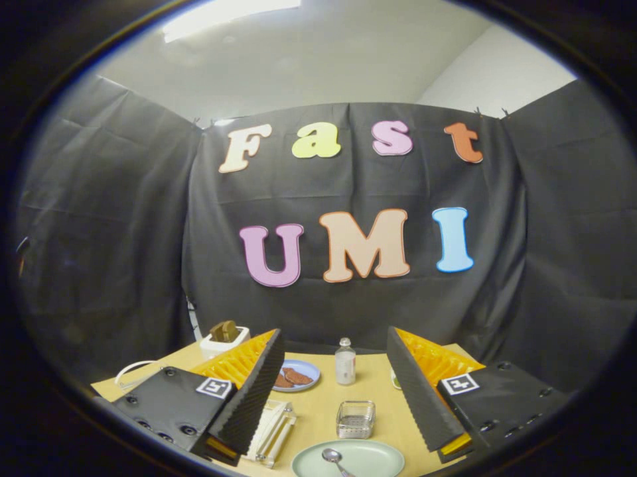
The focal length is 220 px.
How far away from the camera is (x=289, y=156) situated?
3.202 ft

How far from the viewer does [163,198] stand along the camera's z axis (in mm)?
922

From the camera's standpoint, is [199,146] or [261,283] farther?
[199,146]

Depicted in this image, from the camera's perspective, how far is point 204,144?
3.550 ft

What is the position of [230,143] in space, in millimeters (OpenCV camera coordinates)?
(-512, -623, 1062)

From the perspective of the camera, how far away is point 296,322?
0.883 meters

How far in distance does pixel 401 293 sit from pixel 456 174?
0.679 m

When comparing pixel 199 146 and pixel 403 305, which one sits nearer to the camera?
pixel 403 305

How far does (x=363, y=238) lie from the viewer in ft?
2.839

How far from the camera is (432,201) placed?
2.736ft

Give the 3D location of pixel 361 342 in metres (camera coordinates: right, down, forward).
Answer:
(0.175, 0.512, 0.818)

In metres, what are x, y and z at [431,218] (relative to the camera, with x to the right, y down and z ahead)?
(0.473, -0.103, 0.826)

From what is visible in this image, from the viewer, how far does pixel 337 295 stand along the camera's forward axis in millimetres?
860

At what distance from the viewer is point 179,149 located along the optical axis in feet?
3.258

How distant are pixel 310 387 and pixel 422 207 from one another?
892 millimetres

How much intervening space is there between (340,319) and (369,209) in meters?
0.542

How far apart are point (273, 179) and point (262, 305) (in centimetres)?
66.7

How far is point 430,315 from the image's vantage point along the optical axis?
76.6 centimetres

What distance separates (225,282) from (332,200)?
66.2 centimetres

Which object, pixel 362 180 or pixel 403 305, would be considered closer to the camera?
pixel 403 305

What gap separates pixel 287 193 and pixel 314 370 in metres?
0.822
